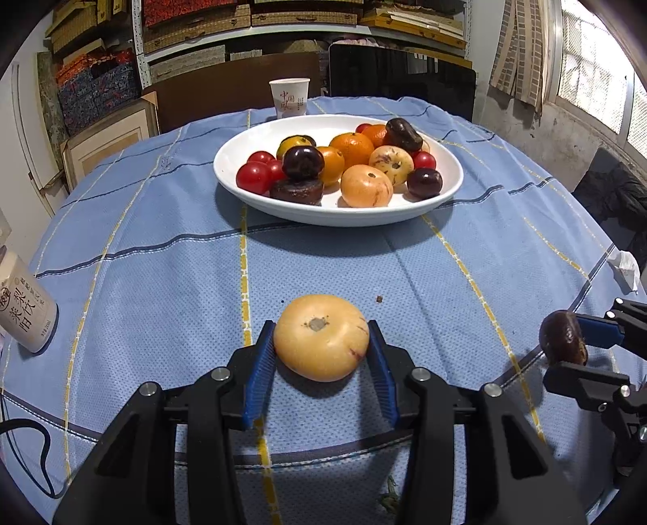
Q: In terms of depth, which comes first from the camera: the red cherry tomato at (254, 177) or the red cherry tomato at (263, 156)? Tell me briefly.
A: That would be the red cherry tomato at (254, 177).
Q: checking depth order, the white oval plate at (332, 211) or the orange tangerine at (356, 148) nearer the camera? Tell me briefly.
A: It looks like the white oval plate is nearer.
